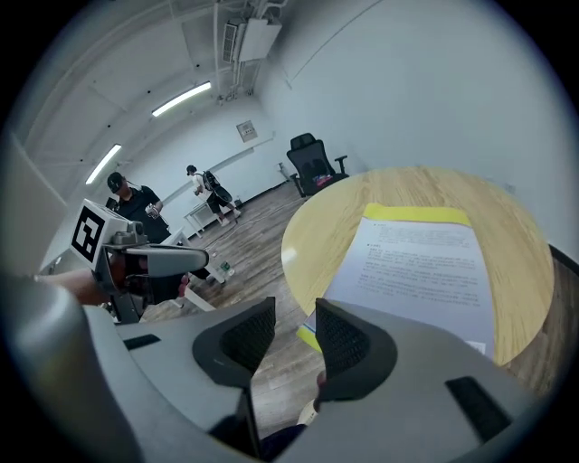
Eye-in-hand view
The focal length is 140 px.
closer: the point at (384,259) or the point at (185,309)	The point at (384,259).
the point at (265,134) camera distance	348 cm.
estimated depth of the point at (250,286)	130 cm.
more remote of the point at (369,214) and the point at (198,125)	The point at (198,125).
the point at (308,354) observed depth	64 cm.
